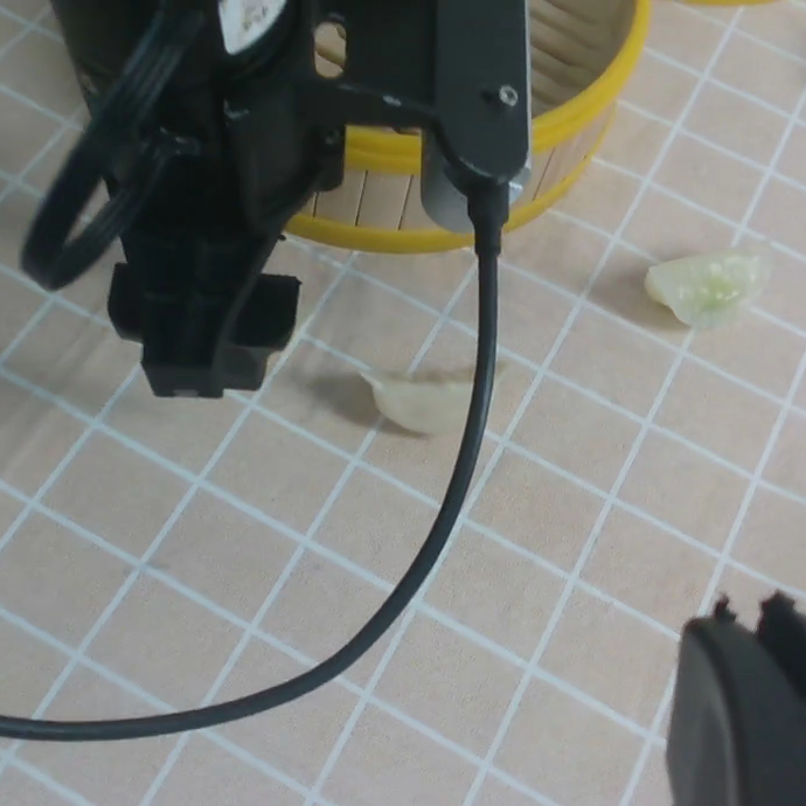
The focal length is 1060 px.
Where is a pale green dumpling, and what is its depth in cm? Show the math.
Location: (709, 284)
Edge pixels: (705, 255), (717, 326)
Apparent span = sqrt((717 - 705)^2 + (326 - 255)^2) = 72 px
Actual span: about 3.1 cm
Distance from the camera = focal length * actual span / apparent span = 1060 * 3.1 / 72 = 45.6 cm
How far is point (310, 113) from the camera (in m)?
0.278
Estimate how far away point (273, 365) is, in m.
0.441
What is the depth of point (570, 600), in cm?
40.5
